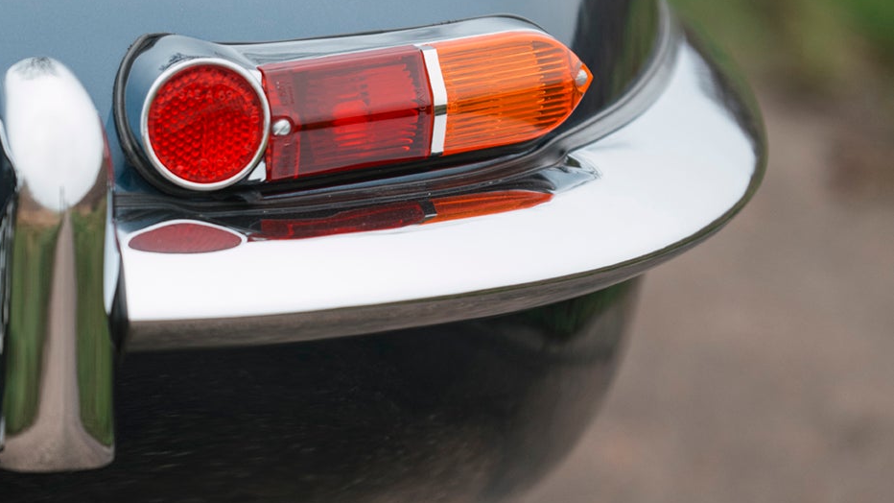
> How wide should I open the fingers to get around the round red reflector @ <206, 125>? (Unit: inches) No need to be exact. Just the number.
2
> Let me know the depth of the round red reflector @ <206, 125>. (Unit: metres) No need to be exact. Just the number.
1.26
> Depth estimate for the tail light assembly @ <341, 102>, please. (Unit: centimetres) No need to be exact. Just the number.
127
